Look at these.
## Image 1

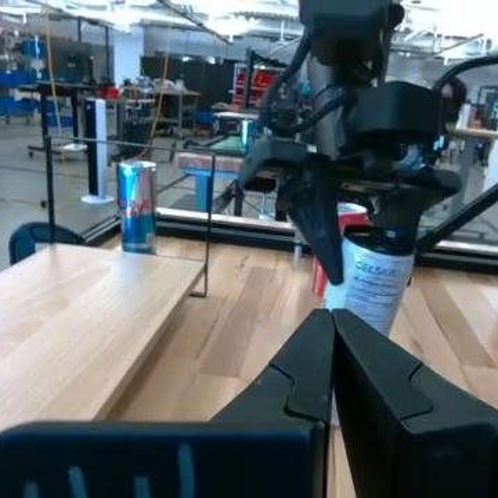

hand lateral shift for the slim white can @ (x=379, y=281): Right by 0.050 metres
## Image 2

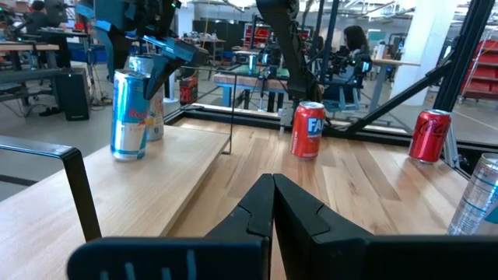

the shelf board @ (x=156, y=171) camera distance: 0.387 metres
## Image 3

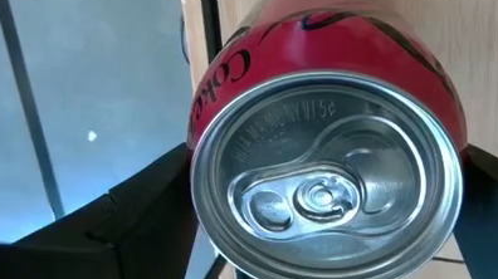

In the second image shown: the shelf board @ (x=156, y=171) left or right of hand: Left
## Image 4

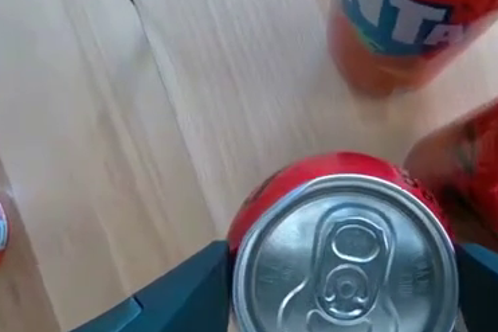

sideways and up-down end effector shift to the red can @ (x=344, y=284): Left by 0.003 metres and down by 0.002 metres
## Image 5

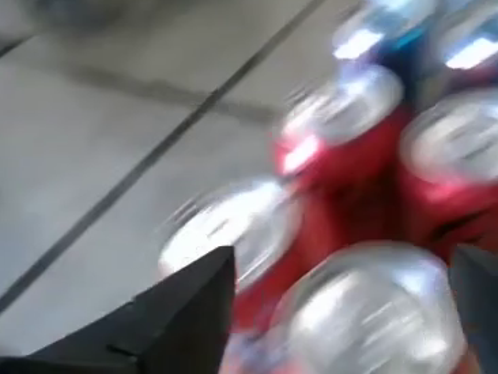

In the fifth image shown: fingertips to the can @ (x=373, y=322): 0.033 metres
